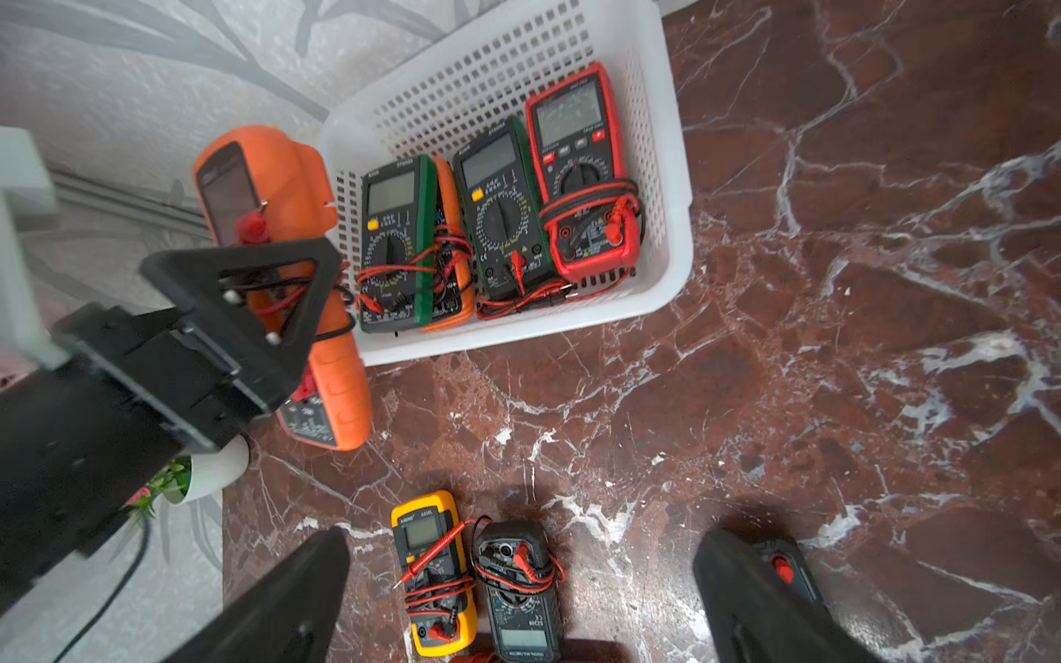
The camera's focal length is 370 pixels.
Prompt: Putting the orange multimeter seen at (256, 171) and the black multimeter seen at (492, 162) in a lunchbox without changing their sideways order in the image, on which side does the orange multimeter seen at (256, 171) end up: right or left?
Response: Left

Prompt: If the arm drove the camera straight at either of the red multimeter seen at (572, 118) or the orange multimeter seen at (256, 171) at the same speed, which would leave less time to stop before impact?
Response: The orange multimeter

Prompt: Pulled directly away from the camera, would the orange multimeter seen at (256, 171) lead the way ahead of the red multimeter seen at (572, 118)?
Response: No

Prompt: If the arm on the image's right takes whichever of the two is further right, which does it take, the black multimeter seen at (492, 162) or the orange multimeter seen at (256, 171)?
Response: The black multimeter

